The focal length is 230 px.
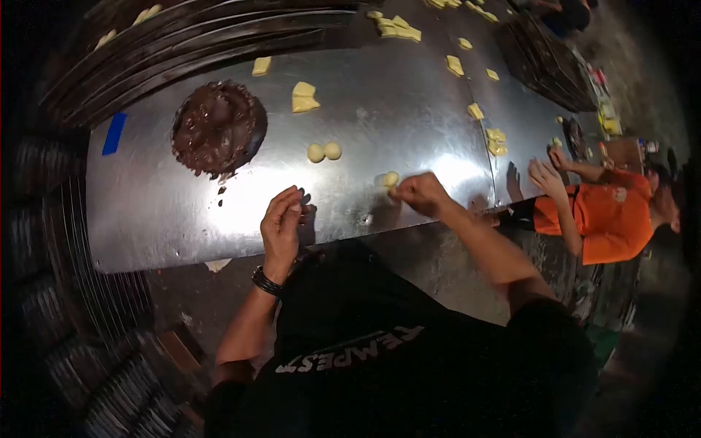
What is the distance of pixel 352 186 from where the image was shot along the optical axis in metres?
0.455

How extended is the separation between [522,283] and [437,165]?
32.9cm

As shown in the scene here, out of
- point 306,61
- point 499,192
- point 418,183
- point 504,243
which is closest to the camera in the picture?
point 504,243

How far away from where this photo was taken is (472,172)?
0.526m

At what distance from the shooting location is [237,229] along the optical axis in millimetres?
405

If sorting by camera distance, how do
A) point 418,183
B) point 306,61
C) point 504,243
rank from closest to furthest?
point 504,243 < point 418,183 < point 306,61

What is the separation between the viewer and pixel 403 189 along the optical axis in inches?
14.88

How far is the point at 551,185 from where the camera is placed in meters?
0.485

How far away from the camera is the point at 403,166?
47.7 centimetres

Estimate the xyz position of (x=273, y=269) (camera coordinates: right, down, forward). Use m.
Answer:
(-0.120, 0.082, 0.311)

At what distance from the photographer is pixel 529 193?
59.2 centimetres

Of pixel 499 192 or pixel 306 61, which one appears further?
pixel 499 192

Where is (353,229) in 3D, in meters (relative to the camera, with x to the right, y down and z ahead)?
(-0.003, 0.031, 0.461)

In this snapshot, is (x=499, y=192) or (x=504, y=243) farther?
(x=499, y=192)

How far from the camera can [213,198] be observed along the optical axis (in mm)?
390

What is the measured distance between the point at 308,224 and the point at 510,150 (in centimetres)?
63.6

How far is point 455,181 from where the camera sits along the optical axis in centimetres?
51.2

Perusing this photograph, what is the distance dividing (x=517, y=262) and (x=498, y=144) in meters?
0.423

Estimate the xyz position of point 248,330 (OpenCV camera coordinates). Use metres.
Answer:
(-0.163, 0.177, 0.285)

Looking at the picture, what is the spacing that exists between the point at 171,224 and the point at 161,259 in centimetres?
9.1

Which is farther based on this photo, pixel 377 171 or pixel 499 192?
pixel 499 192

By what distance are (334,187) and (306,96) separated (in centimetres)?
20.5

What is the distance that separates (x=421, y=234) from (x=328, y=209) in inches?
40.20
